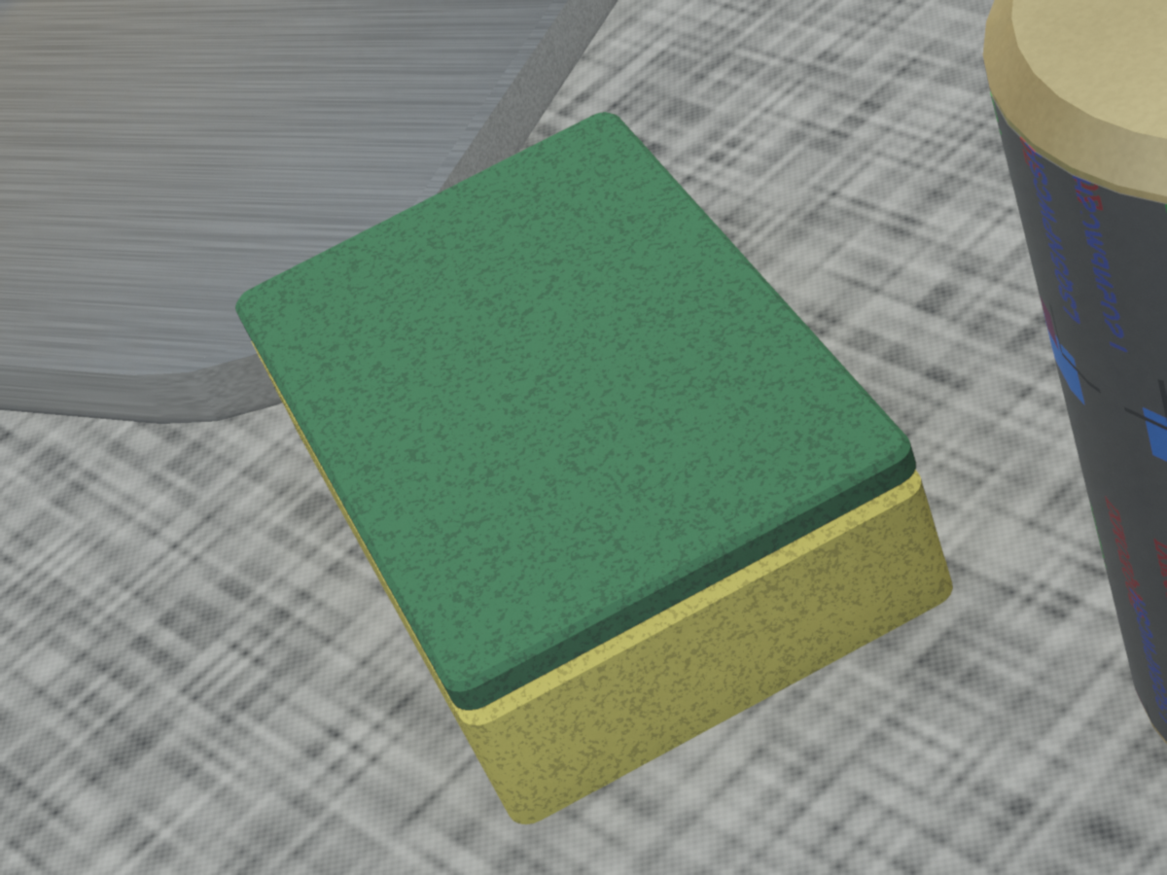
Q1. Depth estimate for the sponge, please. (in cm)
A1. 37.3 centimetres

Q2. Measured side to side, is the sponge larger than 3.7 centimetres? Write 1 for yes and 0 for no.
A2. 1

